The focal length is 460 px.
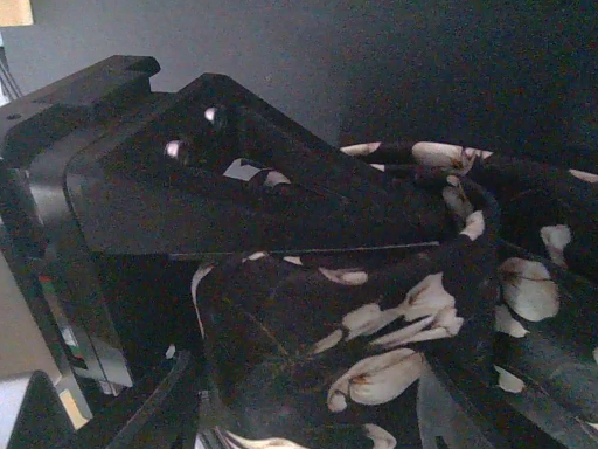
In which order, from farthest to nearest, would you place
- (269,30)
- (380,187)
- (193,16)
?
(193,16)
(269,30)
(380,187)

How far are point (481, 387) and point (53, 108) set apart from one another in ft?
0.326

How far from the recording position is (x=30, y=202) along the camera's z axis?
0.098 m

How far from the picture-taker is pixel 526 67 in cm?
9.5

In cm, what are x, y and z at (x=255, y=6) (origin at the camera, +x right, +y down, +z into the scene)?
(-1.5, -7.6, 15.8)

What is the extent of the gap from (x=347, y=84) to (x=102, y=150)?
7.7 cm

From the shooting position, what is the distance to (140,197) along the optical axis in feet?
0.281

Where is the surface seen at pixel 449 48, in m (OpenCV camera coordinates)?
(0.035, -0.042, 0.107)

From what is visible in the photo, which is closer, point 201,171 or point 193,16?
point 201,171

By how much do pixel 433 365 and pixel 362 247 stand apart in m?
0.027

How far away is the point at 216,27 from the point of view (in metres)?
0.181

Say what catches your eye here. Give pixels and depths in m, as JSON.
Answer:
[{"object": "partly coiled floral necktie", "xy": [394, 349], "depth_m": 0.087}]

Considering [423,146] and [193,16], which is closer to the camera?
[423,146]

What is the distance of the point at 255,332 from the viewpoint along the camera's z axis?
8.8cm

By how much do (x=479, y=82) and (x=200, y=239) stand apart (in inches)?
2.82

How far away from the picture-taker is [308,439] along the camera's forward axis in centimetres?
9.3

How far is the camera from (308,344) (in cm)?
8.5

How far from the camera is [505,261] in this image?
0.343 ft
